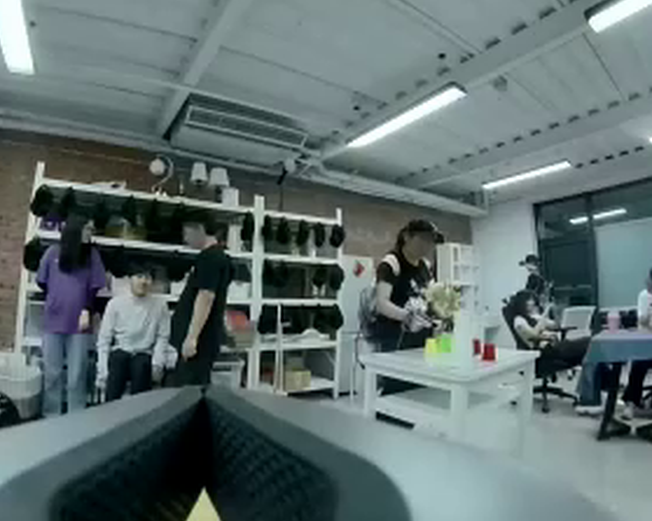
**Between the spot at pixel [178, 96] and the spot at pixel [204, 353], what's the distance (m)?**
2.12 metres

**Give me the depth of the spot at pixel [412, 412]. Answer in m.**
1.66 metres

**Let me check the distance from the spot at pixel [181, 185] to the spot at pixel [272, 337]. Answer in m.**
1.68 metres

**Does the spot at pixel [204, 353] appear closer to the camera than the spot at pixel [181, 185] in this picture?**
yep

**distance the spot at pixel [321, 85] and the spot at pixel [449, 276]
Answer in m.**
3.89 metres

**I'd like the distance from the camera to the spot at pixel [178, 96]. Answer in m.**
2.60 metres

